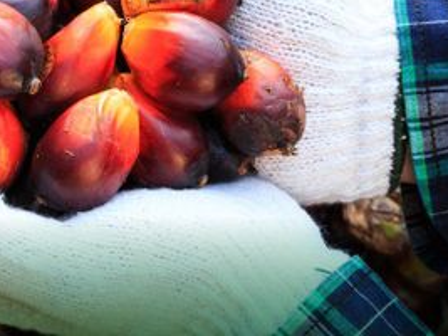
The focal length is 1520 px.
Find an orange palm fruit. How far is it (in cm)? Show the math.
Pixel: (182, 59)
Endpoints: (125, 32), (235, 86)
Apparent span = sqrt((235 - 125)^2 + (86 - 32)^2) = 123 px
Actual span ≈ 4.3 cm
Depth = focal length * actual span / apparent span = 1520 * 4.3 / 123 = 53.1 cm
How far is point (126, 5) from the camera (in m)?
0.56
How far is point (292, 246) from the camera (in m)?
0.55
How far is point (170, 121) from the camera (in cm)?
54.2
